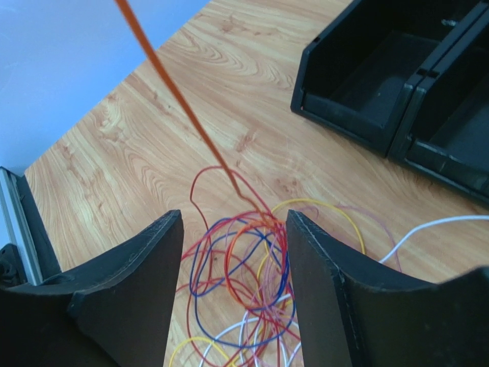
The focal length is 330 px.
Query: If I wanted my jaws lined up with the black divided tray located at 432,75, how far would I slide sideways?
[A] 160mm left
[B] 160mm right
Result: B
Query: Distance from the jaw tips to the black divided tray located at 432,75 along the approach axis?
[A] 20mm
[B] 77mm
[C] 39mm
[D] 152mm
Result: D
